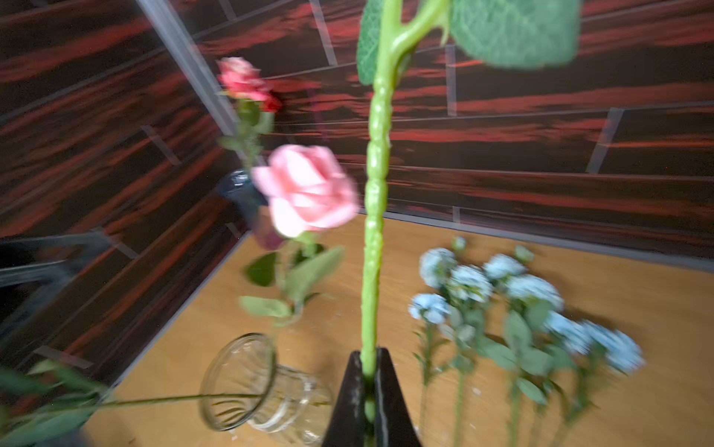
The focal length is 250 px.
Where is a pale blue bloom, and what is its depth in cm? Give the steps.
Position in the image: (437, 261)
Edges: (424, 281), (446, 249)
Size in pixels = √((446 − 424)² + (281 − 249)²) = 39 px
Physical size ≈ 7.7 cm
Depth = focal length × physical size / size in pixels = 250 × 7.7 / 39 = 49.4 cm
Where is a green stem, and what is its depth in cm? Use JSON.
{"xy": [462, 374], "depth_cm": 42.2}
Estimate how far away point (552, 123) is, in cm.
40.3
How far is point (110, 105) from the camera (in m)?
0.57
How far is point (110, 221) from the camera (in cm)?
60.3
